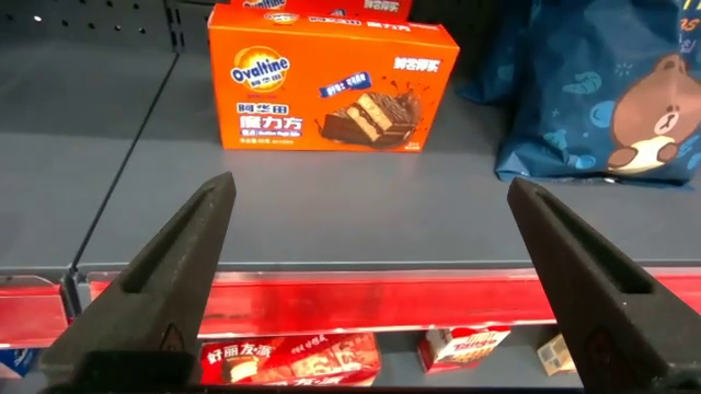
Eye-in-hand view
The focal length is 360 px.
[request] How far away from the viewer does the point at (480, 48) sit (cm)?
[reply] I'd estimate 45.2 centimeters.
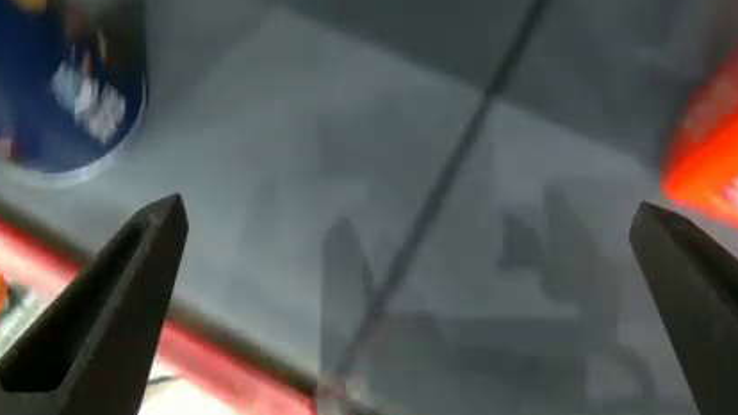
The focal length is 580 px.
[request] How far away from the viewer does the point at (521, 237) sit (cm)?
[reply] I'd estimate 21.3 centimeters.
